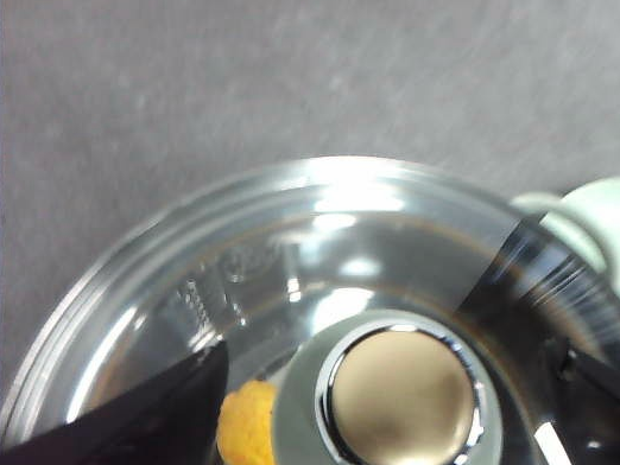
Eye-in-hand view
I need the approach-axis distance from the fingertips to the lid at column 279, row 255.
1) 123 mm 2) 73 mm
1
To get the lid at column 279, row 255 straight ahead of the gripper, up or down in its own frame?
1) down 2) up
1
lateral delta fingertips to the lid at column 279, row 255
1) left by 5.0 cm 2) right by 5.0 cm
1
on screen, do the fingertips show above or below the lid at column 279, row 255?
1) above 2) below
2
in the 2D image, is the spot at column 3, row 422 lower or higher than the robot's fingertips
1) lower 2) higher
1
